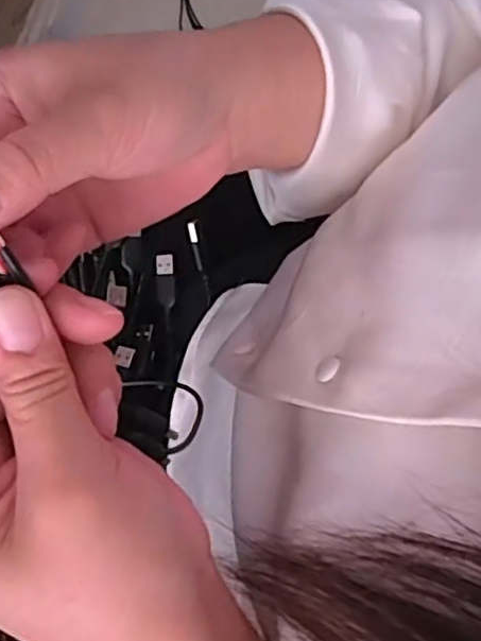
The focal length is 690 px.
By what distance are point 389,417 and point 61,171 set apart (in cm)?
13.3

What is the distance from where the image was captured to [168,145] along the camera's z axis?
0.21 metres

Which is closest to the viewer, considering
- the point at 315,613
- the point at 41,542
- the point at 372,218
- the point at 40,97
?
the point at 41,542

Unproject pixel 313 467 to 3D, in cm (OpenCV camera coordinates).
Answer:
(2.4, 5.0, 25.3)

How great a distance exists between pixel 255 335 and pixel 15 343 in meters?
0.16

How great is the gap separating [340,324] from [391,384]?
0.117 feet

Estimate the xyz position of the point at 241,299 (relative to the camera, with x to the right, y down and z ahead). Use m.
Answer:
(0.000, -0.013, 0.402)

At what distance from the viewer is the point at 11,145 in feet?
0.59

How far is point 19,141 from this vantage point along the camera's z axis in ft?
0.59

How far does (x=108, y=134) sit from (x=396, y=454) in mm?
136

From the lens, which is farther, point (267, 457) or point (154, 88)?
point (267, 457)

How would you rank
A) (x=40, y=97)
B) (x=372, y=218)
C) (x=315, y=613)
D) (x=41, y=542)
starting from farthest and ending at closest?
(x=372, y=218), (x=315, y=613), (x=40, y=97), (x=41, y=542)

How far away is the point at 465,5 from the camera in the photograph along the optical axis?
30.9cm

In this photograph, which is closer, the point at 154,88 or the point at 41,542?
the point at 41,542

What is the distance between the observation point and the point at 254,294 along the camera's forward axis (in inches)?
15.77

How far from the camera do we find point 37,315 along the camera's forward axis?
188 millimetres

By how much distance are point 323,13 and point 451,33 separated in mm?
77

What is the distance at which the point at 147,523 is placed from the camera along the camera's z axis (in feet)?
0.63

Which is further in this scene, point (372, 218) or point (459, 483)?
point (372, 218)

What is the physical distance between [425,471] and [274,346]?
8.3 cm

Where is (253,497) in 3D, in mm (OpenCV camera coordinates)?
(4, 70, 292)

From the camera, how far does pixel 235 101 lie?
23.6 centimetres

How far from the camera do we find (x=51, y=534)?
0.590 ft
